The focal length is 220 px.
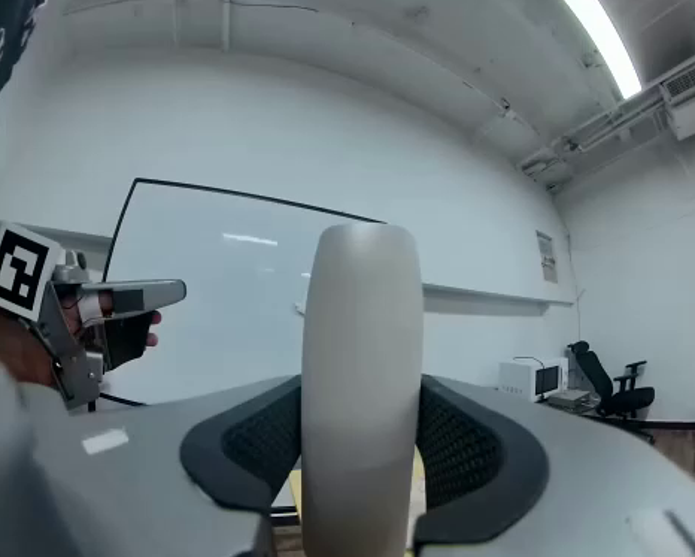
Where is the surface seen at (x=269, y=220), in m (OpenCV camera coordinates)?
(-0.337, -0.247, 0.929)

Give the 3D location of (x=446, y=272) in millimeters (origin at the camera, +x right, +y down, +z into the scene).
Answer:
(623, -37, 1336)

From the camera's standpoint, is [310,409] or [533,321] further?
[533,321]

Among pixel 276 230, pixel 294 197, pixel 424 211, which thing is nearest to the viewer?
pixel 276 230

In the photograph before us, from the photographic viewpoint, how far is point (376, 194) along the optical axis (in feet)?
4.208

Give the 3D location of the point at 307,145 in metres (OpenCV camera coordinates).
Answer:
(-0.235, -0.758, 1.177)

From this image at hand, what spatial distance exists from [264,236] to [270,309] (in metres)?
0.302

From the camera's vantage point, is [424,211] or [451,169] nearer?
[424,211]

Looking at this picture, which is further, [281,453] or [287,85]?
[287,85]

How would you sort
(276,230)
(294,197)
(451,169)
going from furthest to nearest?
(451,169), (294,197), (276,230)

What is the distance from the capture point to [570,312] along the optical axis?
1.819 m

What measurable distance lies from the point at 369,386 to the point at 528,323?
93.27 inches

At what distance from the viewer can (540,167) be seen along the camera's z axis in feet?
6.239

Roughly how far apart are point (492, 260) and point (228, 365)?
5.785 feet

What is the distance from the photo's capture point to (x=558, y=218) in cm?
206.2

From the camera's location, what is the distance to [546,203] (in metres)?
2.034

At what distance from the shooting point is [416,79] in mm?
1474

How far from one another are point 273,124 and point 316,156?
312 millimetres

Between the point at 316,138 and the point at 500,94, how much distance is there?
1.788m

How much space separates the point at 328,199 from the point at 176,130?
0.929 meters

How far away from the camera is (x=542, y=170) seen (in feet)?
6.353

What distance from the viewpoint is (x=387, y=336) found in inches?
3.22

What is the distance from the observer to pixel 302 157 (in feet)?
3.760
